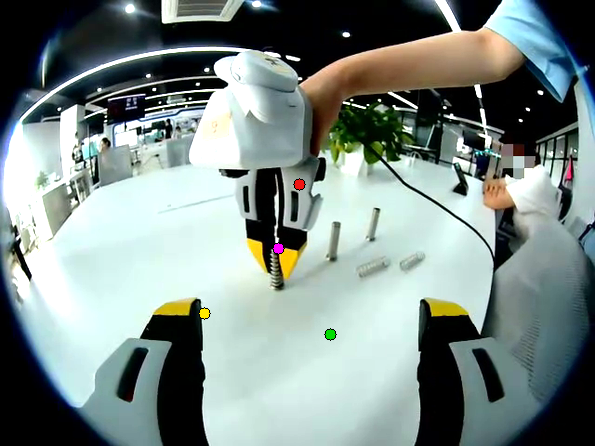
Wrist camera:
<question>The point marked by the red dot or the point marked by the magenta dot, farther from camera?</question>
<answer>the point marked by the magenta dot</answer>
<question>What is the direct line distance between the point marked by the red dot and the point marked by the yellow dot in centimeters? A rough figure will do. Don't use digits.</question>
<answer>seventeen centimetres</answer>
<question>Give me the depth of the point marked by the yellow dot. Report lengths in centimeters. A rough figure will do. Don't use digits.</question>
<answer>eighteen centimetres</answer>
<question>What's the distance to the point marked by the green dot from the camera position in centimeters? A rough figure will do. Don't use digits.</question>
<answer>seventeen centimetres</answer>
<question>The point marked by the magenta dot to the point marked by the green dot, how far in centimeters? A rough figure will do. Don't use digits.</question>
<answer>eleven centimetres</answer>
